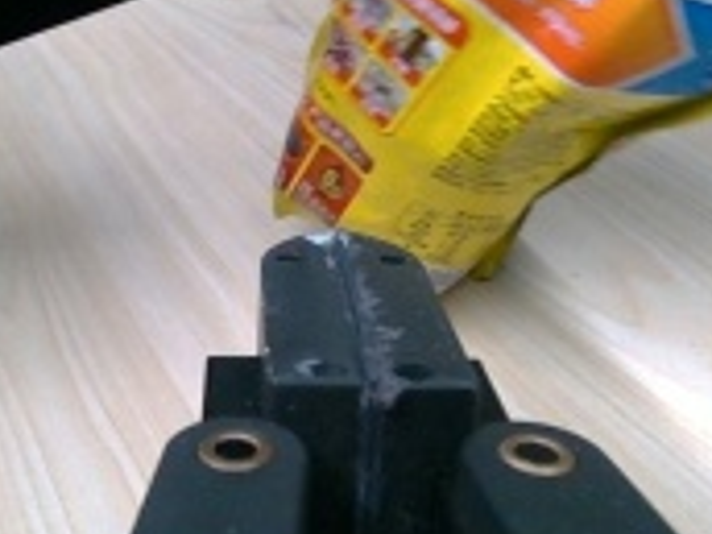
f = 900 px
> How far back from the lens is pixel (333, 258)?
11.3 cm
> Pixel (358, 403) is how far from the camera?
7.9 cm
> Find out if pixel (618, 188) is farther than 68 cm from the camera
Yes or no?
no
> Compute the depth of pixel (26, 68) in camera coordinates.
45.2 cm
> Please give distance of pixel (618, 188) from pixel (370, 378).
27.5 cm
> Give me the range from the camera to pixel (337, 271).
10.7 cm
